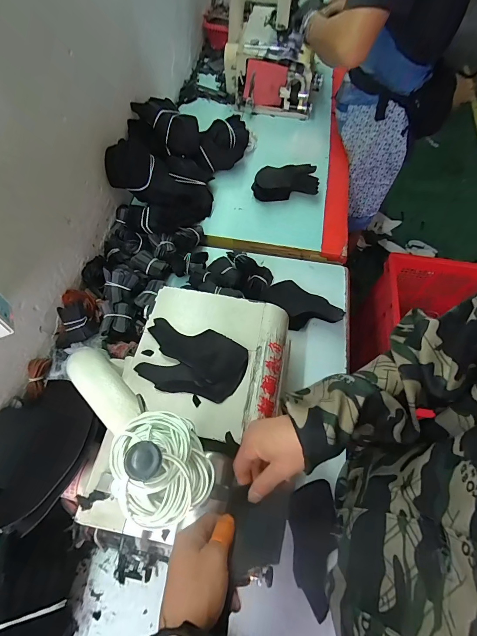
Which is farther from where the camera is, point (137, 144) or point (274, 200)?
point (274, 200)

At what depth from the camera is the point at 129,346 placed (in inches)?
21.06

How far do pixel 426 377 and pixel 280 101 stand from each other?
969 mm

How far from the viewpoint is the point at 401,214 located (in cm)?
182.0

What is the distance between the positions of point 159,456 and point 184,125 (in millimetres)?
802

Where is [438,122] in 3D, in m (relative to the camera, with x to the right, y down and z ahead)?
(0.534, -0.524, 0.860)

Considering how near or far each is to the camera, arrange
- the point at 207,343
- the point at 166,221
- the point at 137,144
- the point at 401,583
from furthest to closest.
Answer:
the point at 166,221 → the point at 137,144 → the point at 207,343 → the point at 401,583

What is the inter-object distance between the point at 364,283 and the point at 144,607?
67.80 inches

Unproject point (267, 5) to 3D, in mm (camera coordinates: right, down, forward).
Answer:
(90, -992, 1020)

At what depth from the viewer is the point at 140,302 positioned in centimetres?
64.1

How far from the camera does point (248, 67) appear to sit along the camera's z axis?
94.3cm

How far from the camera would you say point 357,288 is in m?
1.819

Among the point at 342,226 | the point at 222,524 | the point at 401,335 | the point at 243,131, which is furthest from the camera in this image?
the point at 342,226

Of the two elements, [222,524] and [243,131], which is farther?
[243,131]

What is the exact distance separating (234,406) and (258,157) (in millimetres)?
748

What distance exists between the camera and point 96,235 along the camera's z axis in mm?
675

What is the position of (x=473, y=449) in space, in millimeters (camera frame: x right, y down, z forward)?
(194, 108, 266)

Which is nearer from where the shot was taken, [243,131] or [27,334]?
[27,334]

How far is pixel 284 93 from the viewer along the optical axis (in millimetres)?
962

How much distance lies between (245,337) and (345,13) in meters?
0.634

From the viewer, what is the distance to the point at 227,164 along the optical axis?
2.828 ft

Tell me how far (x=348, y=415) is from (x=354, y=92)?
33.74 inches

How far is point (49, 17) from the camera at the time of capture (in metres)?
0.541
